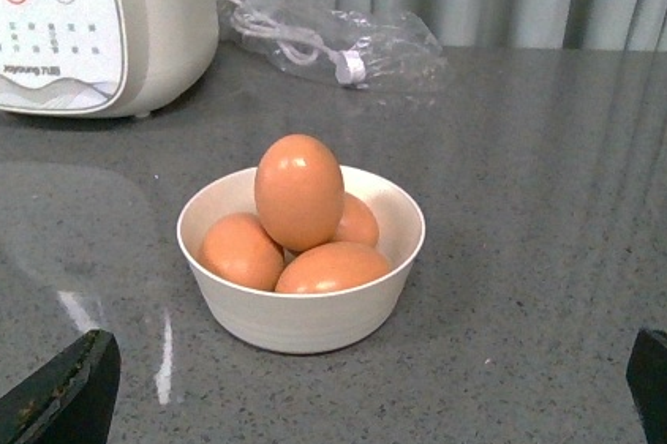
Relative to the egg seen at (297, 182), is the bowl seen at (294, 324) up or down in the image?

down

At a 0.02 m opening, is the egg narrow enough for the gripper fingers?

no

